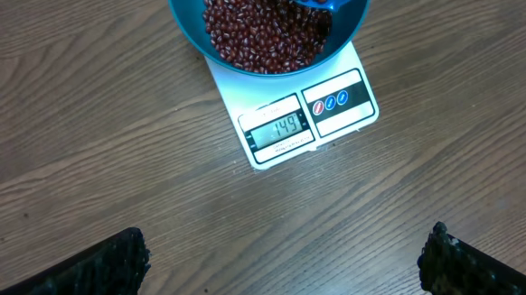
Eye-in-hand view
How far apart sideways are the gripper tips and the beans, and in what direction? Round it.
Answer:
Left by 0.03 metres
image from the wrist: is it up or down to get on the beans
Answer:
Up
